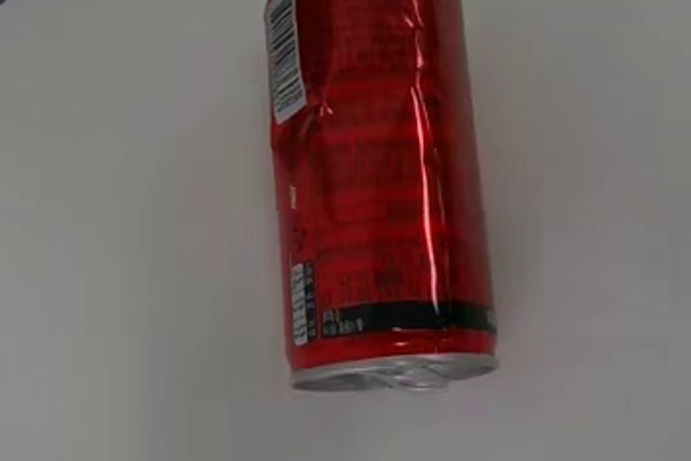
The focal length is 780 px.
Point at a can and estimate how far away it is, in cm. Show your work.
Position in the image: (380, 180)
Edge pixels: (275, 172), (477, 157)
Apparent size = √((477 − 275)² + (172 − 157)²) = 203 px
True size ≈ 5.0 cm
Distance from the camera = focal length × true size / apparent size = 780 × 5.0 / 203 = 19.2 cm
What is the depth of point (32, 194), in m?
0.251
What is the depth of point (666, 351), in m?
0.206
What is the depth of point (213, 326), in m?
0.231
